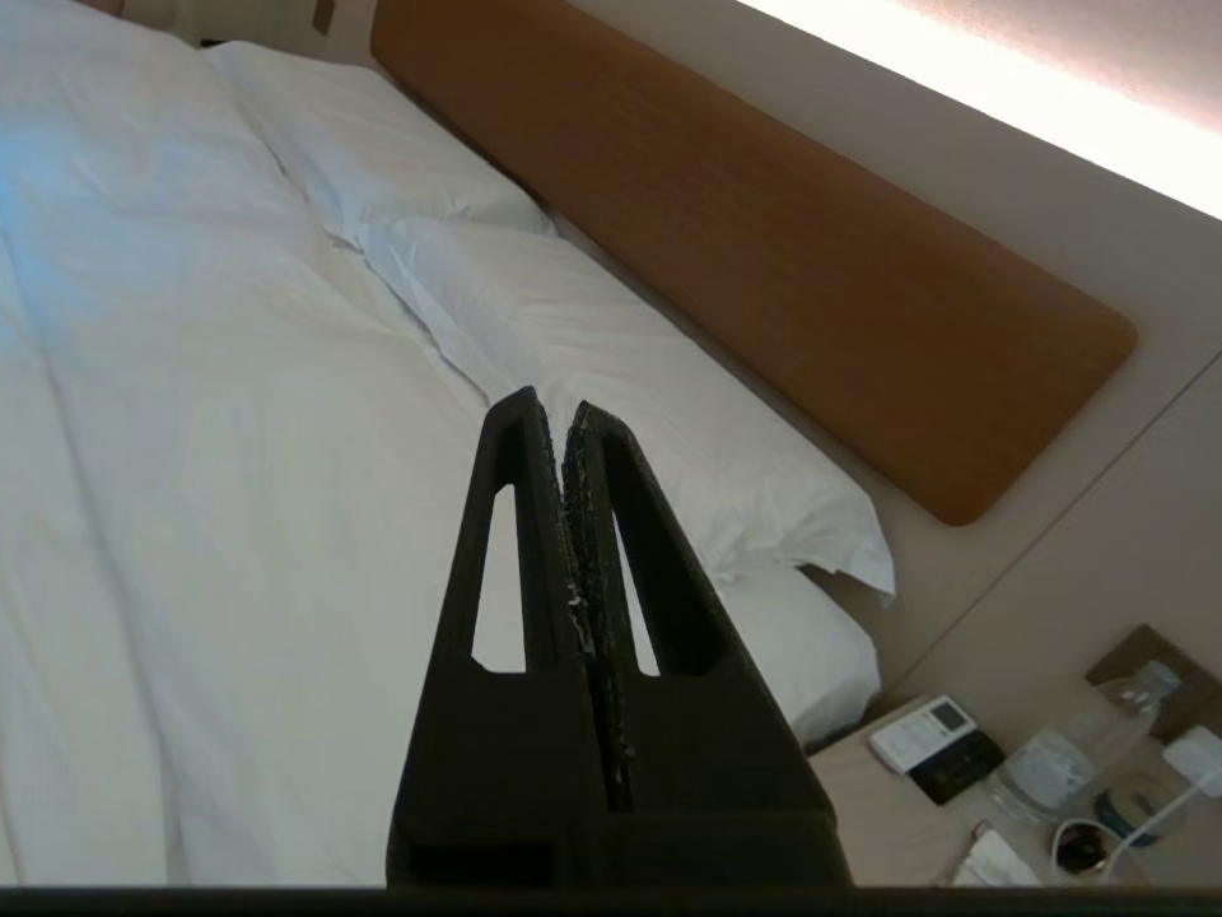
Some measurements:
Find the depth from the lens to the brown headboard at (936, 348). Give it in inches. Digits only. 40.9
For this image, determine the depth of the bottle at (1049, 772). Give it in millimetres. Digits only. 933
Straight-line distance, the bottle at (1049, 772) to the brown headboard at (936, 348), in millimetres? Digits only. 518
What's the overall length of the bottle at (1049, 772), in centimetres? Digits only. 23.9
